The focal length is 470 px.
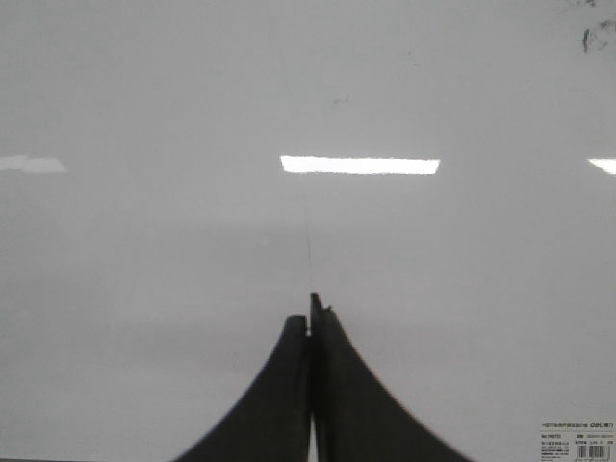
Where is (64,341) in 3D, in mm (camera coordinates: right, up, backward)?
(-163, -82, -323)

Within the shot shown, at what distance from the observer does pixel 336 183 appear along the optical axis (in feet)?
1.02

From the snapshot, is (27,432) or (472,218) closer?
(472,218)

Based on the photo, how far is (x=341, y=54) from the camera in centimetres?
30.8

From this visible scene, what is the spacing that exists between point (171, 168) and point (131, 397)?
0.517 ft

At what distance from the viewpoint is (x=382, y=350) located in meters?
0.32

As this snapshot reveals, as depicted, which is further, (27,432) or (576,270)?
(27,432)

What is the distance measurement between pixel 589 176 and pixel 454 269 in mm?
103

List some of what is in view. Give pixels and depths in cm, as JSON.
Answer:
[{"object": "small printed label", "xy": [575, 438], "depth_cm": 31.4}, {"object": "bare whiteboard", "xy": [145, 290], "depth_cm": 31.8}]

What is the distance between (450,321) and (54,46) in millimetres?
316

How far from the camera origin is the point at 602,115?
0.30 meters

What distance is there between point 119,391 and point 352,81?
259 mm

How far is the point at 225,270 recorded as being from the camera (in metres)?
0.32

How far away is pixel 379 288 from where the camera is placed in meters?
0.31

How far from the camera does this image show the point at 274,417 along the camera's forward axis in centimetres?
7.2

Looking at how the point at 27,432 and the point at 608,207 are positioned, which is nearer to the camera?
the point at 608,207

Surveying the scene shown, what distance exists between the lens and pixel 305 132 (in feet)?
1.02

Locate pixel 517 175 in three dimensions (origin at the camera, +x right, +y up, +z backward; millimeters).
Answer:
(136, 28, -306)
